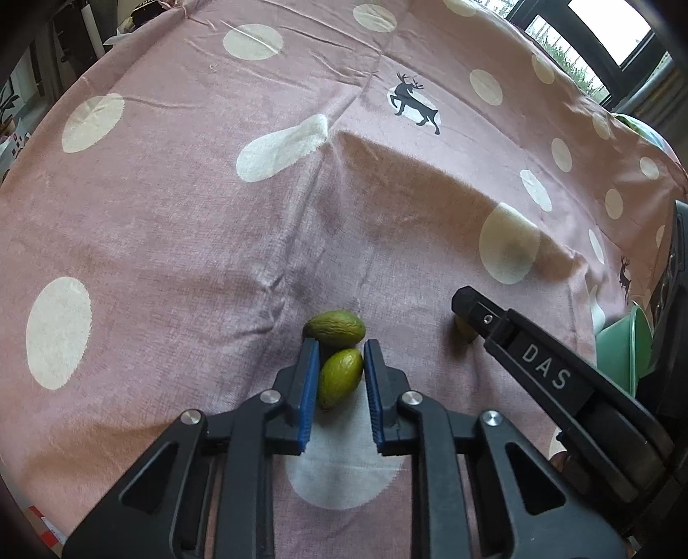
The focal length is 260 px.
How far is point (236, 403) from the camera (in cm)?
7.9
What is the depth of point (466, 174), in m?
0.204
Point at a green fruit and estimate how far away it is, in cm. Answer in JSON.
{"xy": [342, 371], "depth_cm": 11.1}
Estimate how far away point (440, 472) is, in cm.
4.9
